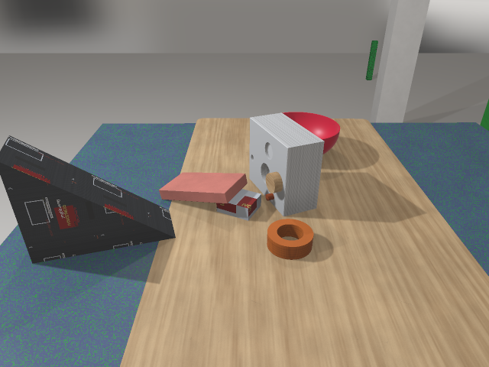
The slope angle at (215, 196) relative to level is 89 degrees.
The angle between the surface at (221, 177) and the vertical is 77 degrees.
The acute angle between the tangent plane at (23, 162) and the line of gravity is 51 degrees.
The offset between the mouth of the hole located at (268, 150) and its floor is 0.004 m.
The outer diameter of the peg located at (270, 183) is 0.027 m.
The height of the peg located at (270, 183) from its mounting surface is 0.012 m.
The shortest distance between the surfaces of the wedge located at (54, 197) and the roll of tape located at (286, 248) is 0.114 m.
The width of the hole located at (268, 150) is 0.024 m.
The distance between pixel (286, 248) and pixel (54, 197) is 0.258 m.
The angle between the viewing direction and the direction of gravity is 60 degrees.
